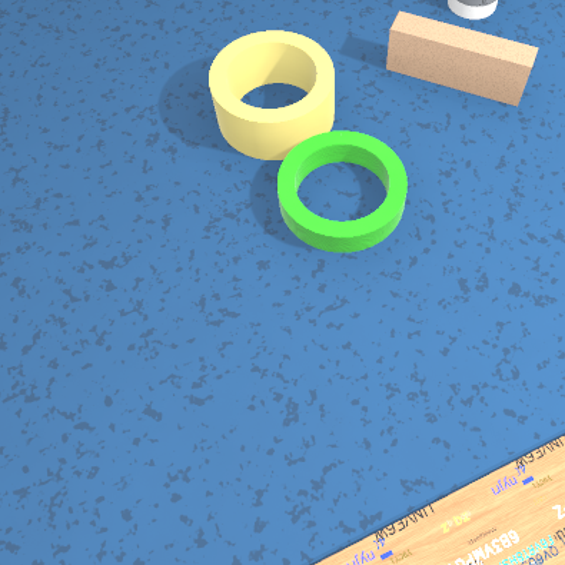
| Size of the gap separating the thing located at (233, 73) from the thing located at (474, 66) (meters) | 0.063 |
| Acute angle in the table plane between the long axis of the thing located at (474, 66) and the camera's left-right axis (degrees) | 24 |
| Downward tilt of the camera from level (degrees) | 63 |
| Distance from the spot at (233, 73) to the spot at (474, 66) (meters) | 0.210 |
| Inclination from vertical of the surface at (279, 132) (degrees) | 0 |
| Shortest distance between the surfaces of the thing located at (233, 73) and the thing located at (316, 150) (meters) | 0.005 |
